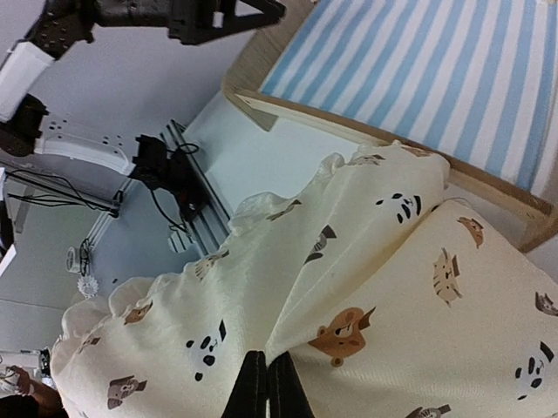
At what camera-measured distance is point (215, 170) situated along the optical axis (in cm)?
62.4

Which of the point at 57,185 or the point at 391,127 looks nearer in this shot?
the point at 391,127

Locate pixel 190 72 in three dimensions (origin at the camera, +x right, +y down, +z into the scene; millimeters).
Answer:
(-200, -332, 657)

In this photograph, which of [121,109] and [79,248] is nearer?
[121,109]

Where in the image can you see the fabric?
[392,288]

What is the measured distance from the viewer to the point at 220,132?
653mm

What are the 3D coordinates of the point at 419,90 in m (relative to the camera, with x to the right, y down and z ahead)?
(0.189, -0.154, 0.335)

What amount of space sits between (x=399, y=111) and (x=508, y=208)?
177mm

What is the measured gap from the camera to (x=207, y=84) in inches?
27.57

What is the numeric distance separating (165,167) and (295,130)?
0.262 metres

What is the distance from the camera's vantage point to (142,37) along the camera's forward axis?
537mm

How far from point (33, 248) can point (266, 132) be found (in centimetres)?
91.6

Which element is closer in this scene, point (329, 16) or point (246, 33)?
point (329, 16)

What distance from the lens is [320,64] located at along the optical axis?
434mm

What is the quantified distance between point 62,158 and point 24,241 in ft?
1.362

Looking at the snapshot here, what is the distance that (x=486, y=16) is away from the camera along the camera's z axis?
11.76 inches

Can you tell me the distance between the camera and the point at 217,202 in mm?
589

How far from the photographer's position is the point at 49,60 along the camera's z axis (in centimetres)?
26.3
